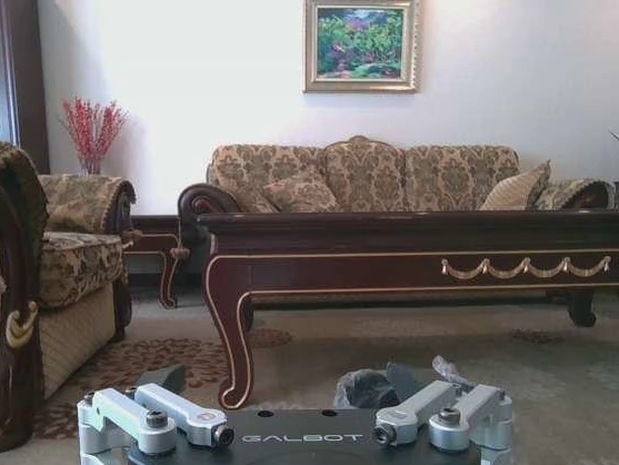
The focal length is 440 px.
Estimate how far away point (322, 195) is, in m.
2.649
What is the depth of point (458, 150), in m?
2.860
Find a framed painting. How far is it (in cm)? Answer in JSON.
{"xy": [361, 45], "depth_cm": 301.6}
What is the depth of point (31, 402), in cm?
99.9
